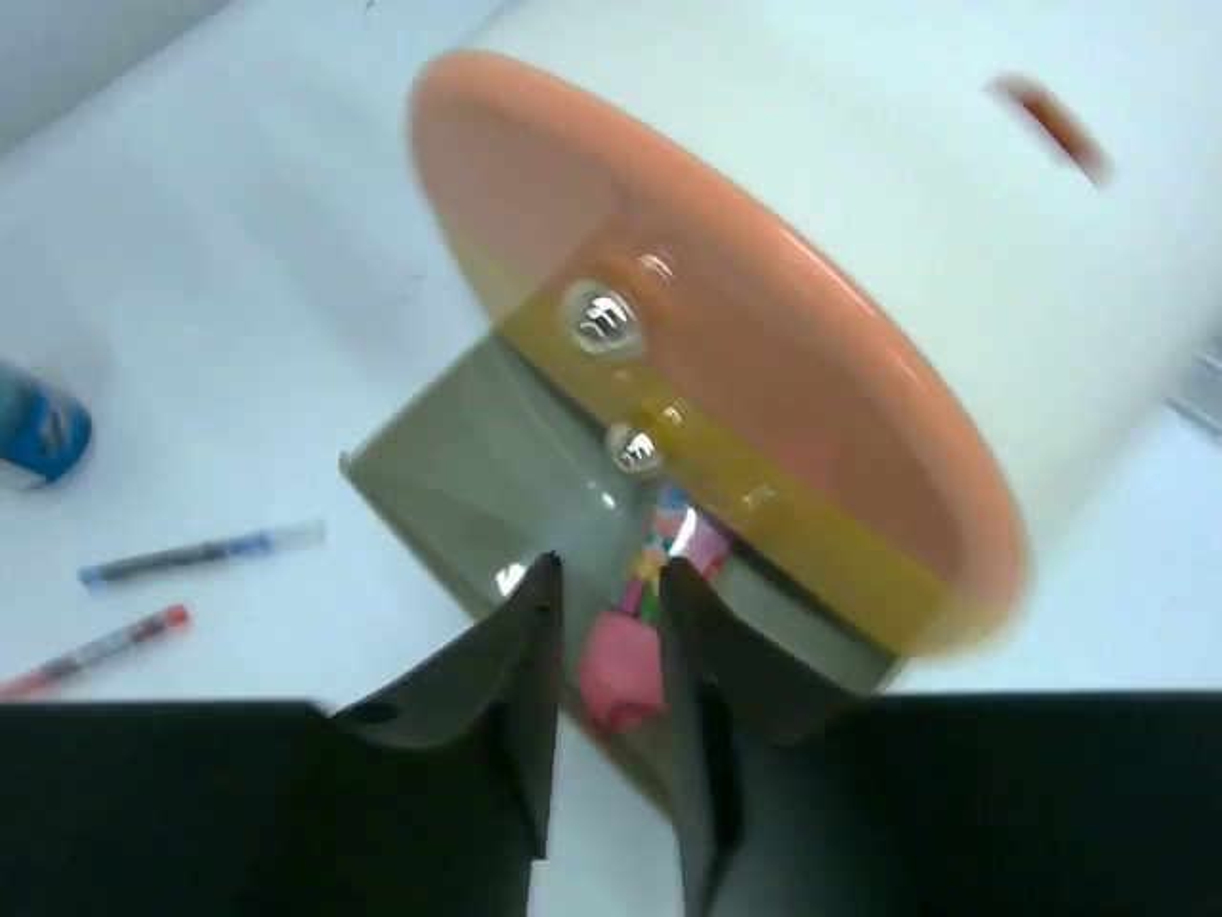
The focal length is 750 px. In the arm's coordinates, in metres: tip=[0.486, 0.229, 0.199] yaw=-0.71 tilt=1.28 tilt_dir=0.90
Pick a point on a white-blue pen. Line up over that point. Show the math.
White-blue pen: at (260, 543)
Where the gripper would land: (675, 707)
Offset right in the picture: about -0.225 m
Offset up in the picture: about 0.091 m
Picture right, in the arm's axes = (cos(yaw), sin(yaw)) = (cos(-0.71), sin(-0.71)) = (0.758, -0.652)
Picture up, in the arm's axes = (-sin(yaw), cos(yaw)) = (0.652, 0.758)
Move = offset right * picture right + offset up * picture up = -0.225 * (0.758, -0.652) + 0.091 * (0.652, 0.758) = (-0.111, 0.216) m
Goal = tip + move = (0.486, 0.229) + (-0.111, 0.216) = (0.375, 0.445) m
Length of the move = sqrt((-0.111)^2 + 0.216^2) = 0.243 m
Already lined up (within 0.02 m)? 0.243 >= 0.02, so no
